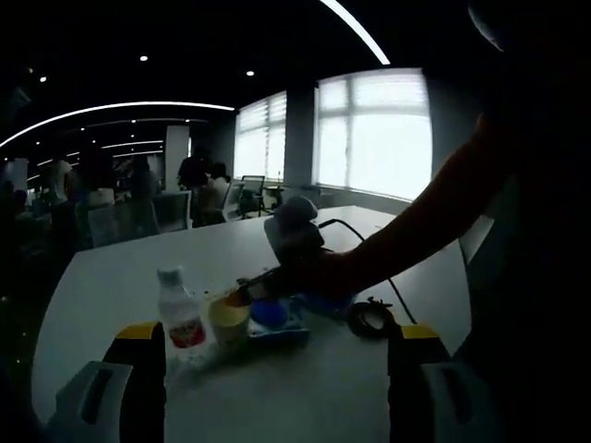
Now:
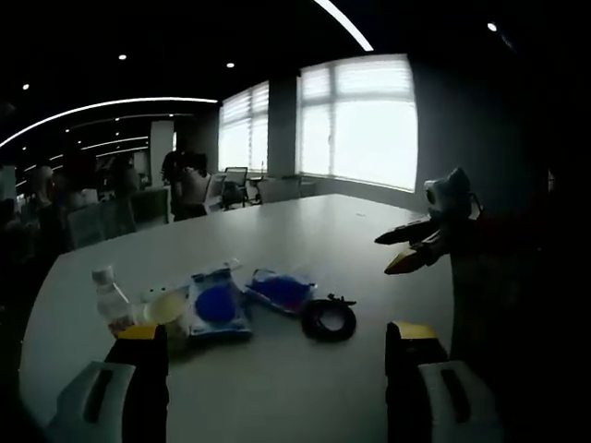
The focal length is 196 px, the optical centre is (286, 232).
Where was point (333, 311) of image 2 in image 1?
[374, 312]
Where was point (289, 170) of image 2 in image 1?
[305, 180]
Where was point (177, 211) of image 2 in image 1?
[196, 217]
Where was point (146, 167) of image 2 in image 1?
[160, 171]
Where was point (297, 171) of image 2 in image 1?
[314, 181]
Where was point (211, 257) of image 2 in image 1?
[249, 262]
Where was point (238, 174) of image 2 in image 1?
[255, 183]
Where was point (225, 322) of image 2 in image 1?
[280, 325]
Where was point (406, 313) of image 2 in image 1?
[433, 314]
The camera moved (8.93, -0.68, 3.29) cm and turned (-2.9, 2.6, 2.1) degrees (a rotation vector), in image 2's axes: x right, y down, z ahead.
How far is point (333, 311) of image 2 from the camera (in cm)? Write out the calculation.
Match in image 1: (374, 312)
Lens distortion: too large to triangulate
Depth by eye ≈ 36.9 cm
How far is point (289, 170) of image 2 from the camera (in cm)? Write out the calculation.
Match in image 1: (305, 180)
Lens distortion: small
Without the rotation = (305, 180) rotated by (2.9, -2.6, -2.1) degrees = (294, 169)
Parallax in x = 294 − 289 = 5 px, too small to triangulate
Depth by eye ≈ 285.5 cm
